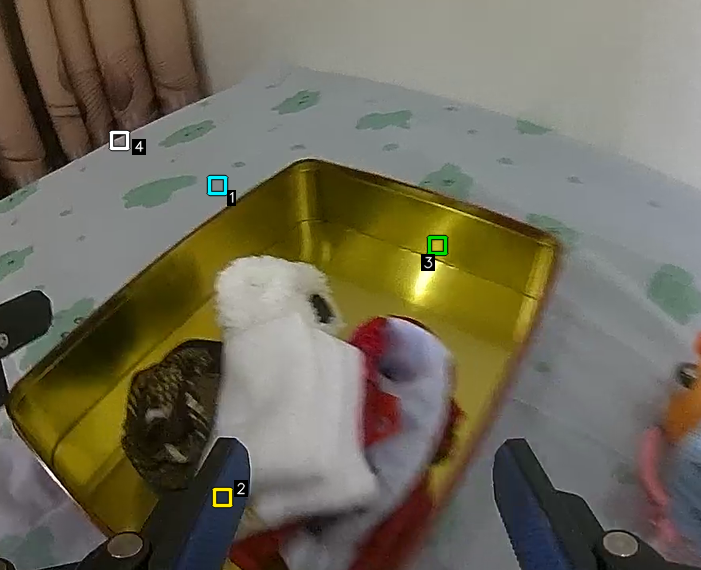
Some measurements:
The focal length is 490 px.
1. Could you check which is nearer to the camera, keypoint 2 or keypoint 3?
keypoint 2
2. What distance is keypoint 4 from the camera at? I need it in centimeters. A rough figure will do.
50
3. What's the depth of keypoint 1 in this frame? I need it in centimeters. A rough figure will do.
40
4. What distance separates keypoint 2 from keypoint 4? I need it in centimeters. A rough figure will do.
52
